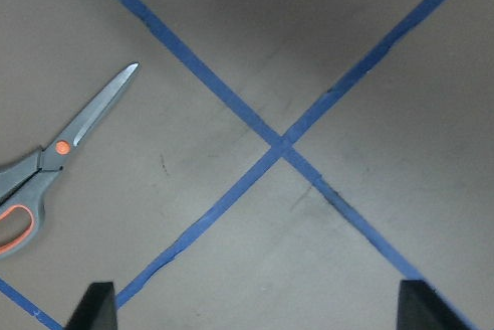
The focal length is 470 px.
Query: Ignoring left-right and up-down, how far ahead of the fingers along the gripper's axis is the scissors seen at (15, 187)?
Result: 18.1 cm.
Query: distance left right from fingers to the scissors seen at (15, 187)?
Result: 16.7 cm left.
